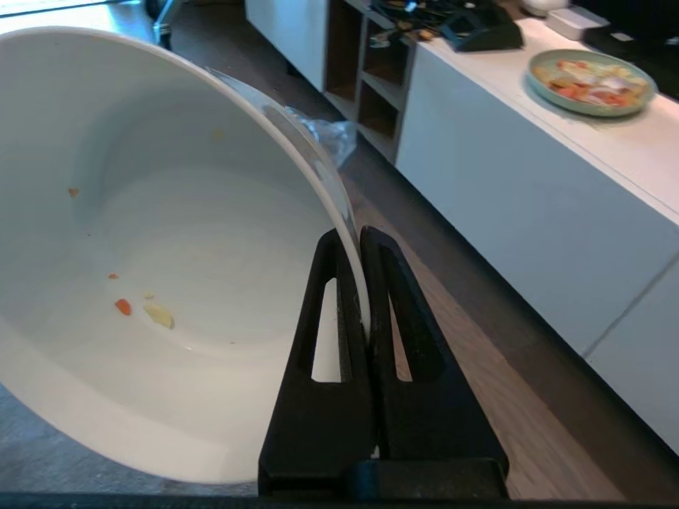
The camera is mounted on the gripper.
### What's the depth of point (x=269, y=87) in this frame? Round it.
158 centimeters

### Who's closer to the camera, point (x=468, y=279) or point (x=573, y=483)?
point (x=573, y=483)

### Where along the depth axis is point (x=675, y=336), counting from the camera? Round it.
61 centimeters

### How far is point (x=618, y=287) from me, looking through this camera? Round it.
66 centimeters

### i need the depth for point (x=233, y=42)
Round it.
179 centimeters

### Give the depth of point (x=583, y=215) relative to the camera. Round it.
67 centimeters

